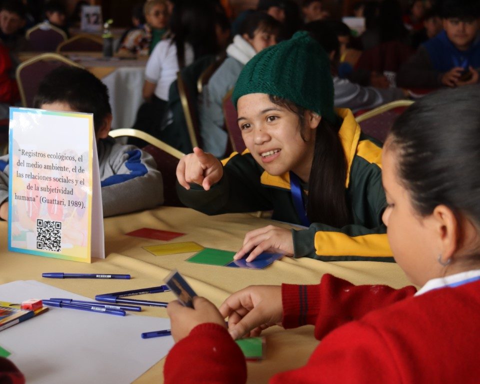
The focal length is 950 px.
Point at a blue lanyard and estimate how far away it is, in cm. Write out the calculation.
Pixel: (298, 199)
Edges: (291, 172), (305, 226)
Apparent span = √((305 - 291)² + (226 - 172)²) = 56 px
Physical span ≈ 11.7 cm
Depth = focal length × physical span / apparent span = 950 × 11.7 / 56 = 198.5 cm
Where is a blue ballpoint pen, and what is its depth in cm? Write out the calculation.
Pixel: (98, 304)
Edges: (50, 298), (141, 309)
Apparent span = √((141 - 50)² + (309 - 298)²) = 92 px
Physical span ≈ 13.7 cm
Depth = focal length × physical span / apparent span = 950 × 13.7 / 92 = 141.5 cm
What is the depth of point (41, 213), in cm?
166.5
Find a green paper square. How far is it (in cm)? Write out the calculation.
Pixel: (212, 257)
Edges: (186, 260), (233, 256)
Apparent span = √((233 - 186)² + (260 - 256)²) = 47 px
Physical span ≈ 8.2 cm
Depth = focal length × physical span / apparent span = 950 × 8.2 / 47 = 165.7 cm
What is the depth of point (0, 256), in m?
1.669
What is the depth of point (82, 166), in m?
1.619
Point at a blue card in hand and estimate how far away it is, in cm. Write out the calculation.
Pixel: (257, 262)
Edges: (227, 266), (283, 255)
Apparent span = √((283 - 227)² + (266 - 255)²) = 57 px
Physical span ≈ 9.9 cm
Depth = focal length × physical span / apparent span = 950 × 9.9 / 57 = 165.0 cm
